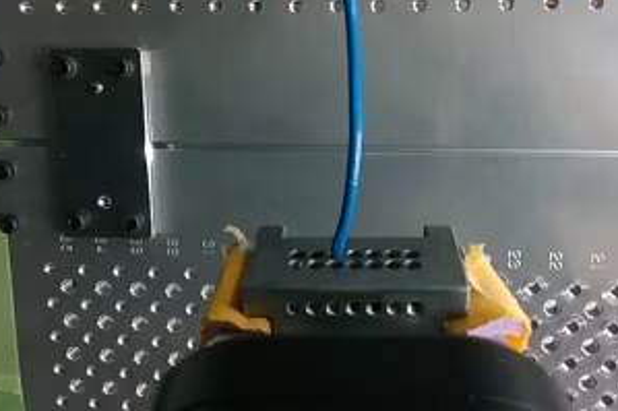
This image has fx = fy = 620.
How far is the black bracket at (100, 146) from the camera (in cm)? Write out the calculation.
Physical size ≈ 9.7 cm
Edge pixels: (92, 51), (109, 236)
Size in the image = √((109 - 92)² + (236 - 51)²) = 186 px
Depth = focal length × physical size / size in the image = 620 × 9.7 / 186 = 32.3 cm
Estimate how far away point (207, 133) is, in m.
0.321
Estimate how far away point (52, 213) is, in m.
0.340
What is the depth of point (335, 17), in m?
0.302
